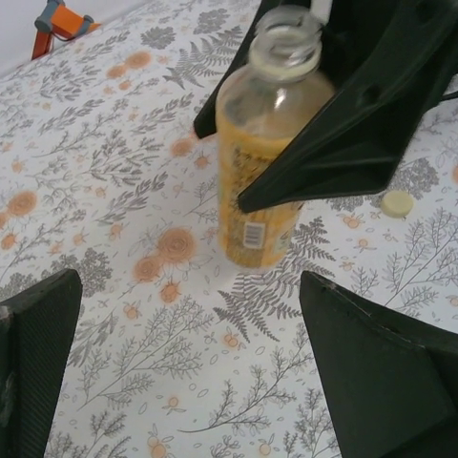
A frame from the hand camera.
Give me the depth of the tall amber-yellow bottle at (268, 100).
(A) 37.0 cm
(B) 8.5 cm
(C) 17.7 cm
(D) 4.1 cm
C
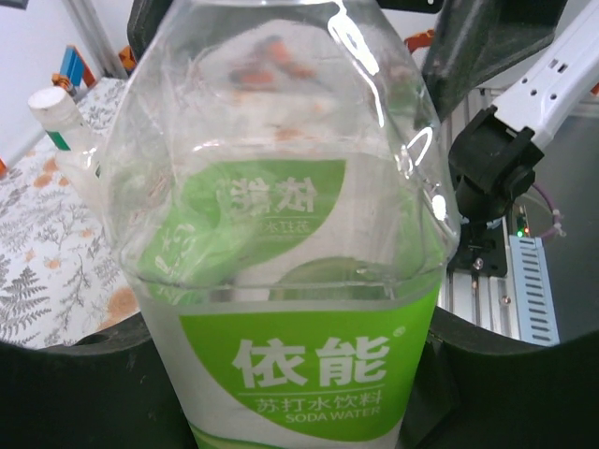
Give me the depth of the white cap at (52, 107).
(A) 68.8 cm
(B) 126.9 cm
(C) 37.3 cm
C
